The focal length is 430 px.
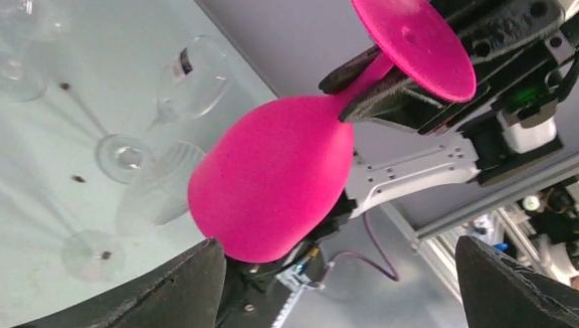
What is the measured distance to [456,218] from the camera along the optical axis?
836mm

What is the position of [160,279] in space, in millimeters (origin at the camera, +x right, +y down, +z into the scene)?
(-30, 28, 105)

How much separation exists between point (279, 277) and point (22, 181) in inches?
12.79

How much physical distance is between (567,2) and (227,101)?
1.883ft

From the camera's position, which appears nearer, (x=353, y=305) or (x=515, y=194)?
(x=353, y=305)

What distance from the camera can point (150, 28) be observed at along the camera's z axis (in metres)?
0.70

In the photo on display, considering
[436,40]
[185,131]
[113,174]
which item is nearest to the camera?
[436,40]

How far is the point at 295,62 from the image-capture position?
2.813 feet

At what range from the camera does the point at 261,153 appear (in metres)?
0.23

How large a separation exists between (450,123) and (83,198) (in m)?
0.41

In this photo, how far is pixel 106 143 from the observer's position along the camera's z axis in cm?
55.5

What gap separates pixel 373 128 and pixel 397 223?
0.670 ft

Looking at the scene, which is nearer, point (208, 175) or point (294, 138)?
point (294, 138)

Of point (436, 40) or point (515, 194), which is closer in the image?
point (436, 40)

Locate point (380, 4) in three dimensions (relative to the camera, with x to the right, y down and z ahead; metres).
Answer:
(0.037, -0.064, 0.176)

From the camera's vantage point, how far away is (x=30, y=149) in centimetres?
49.7

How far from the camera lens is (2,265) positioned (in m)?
0.43

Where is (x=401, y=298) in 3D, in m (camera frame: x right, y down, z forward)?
(0.206, 0.247, 0.763)

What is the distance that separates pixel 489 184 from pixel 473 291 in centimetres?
51.3

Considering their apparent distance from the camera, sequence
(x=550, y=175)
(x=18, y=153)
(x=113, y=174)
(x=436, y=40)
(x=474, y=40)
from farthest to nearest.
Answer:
(x=550, y=175)
(x=113, y=174)
(x=18, y=153)
(x=474, y=40)
(x=436, y=40)

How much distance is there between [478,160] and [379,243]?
11.54 inches

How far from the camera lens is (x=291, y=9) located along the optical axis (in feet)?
2.66

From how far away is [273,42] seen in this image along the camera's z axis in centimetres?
85.7
